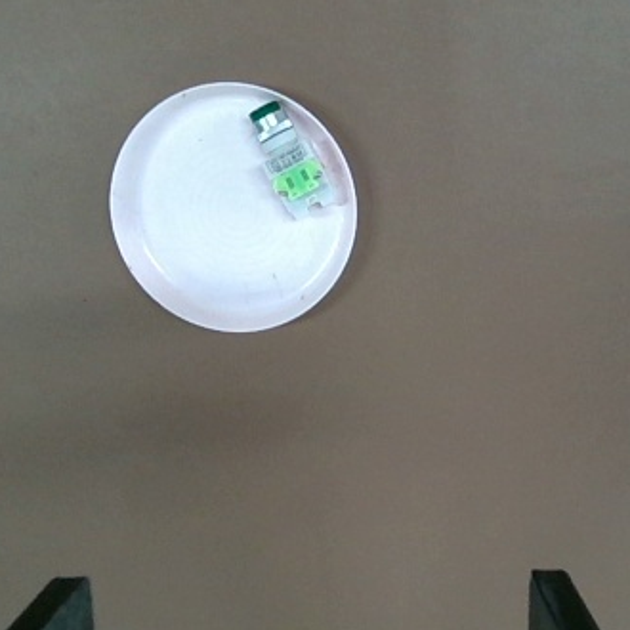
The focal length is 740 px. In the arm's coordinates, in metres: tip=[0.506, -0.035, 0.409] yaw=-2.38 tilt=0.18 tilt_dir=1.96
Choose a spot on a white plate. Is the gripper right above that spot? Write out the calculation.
White plate: pixel (210, 243)
Spot straight below the gripper: (384, 254)
Error right in the picture ≈ -0.133 m
Error up in the picture ≈ 0.010 m
Picture right, in the arm's axes = (cos(yaw), sin(yaw)) = (cos(-2.38), sin(-2.38)) = (-0.724, -0.690)
Picture up, in the arm's axes = (-sin(yaw), cos(yaw)) = (0.690, -0.724)
Move = error right × picture right + error up × picture up = -0.133 × (-0.724, -0.690) + 0.010 × (0.690, -0.724) = (0.103, 0.085) m
Goal = tip + move = (0.506, -0.035) + (0.103, 0.085) = (0.609, 0.050) m
Distance to move = √(0.103² + 0.085²) = 0.134 m
Lined up (within 0.02 m)? 0.134 ≥ 0.02, so no
